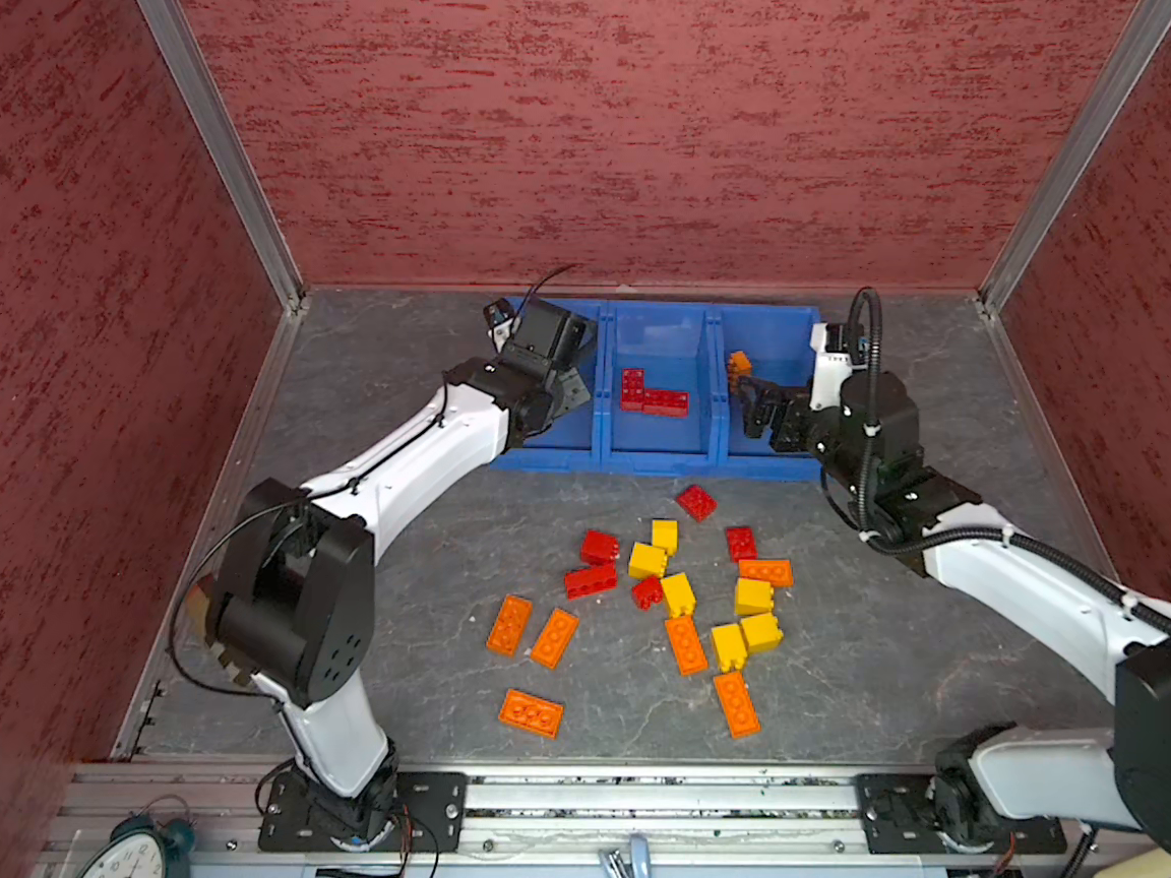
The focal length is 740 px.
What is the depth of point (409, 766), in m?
0.814
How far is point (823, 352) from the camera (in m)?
0.760
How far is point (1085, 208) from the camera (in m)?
1.048
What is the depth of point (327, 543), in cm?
46.4
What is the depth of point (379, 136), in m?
1.044
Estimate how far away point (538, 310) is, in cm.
71.0
